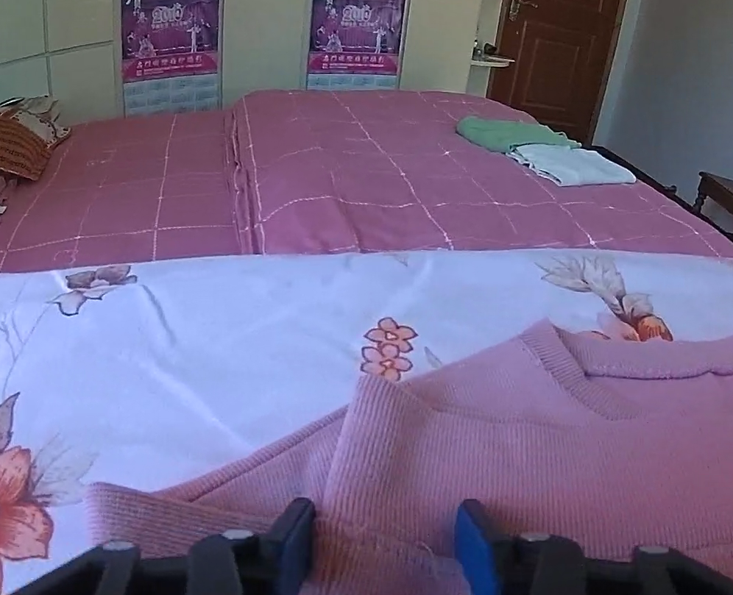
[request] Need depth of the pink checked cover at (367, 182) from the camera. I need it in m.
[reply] Roughly 1.038 m
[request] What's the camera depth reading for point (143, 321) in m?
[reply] Roughly 0.223 m
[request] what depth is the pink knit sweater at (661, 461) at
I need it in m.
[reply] Roughly 0.168 m
